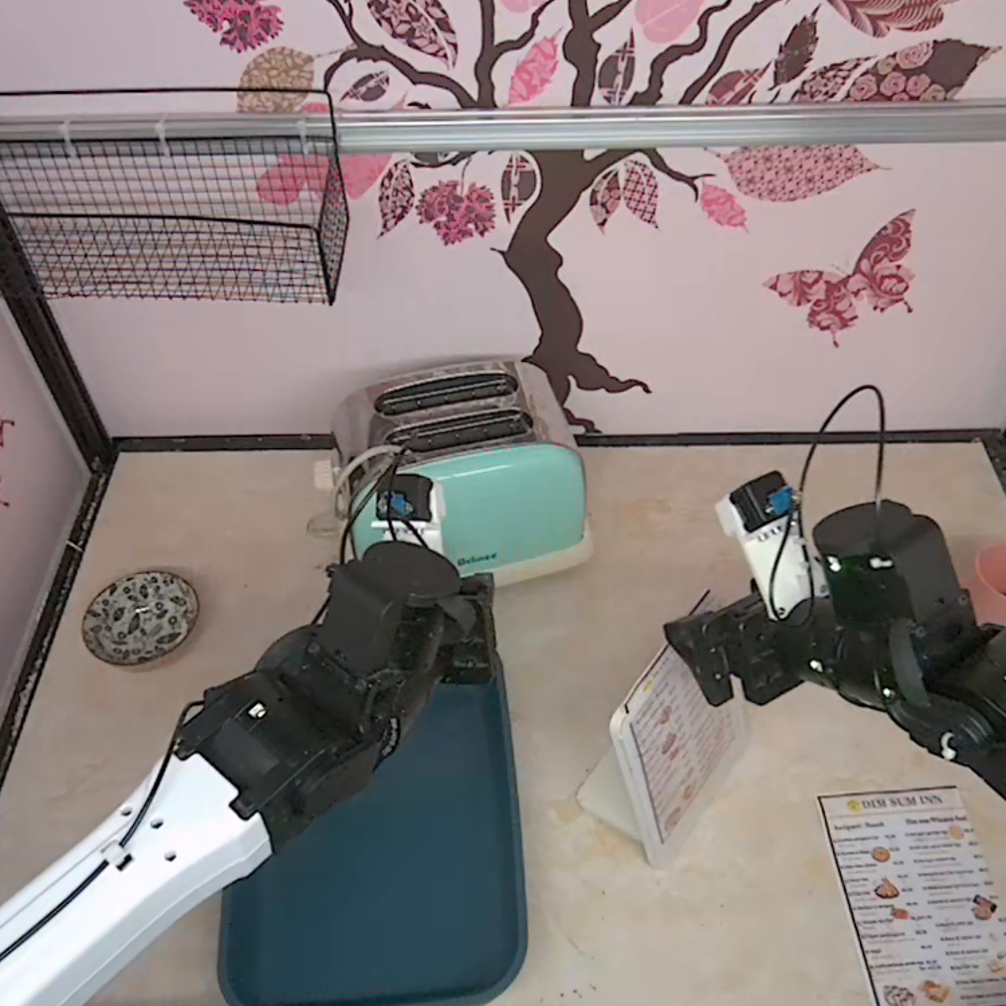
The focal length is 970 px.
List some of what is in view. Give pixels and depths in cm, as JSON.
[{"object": "old menu sheet", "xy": [936, 948], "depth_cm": 84.6}, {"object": "black wire basket", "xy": [85, 188], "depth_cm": 95.6}, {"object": "aluminium rail back horizontal", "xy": [294, 133], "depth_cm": 92.4}]
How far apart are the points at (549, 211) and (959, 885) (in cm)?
77.8
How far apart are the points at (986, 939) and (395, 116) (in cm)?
93.3
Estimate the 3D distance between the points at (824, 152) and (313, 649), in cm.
77.7
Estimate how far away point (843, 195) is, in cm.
103.1
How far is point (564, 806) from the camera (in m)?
0.925
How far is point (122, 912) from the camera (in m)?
0.441
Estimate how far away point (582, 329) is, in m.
1.176
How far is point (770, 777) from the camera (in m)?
0.944
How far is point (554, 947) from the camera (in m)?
0.849
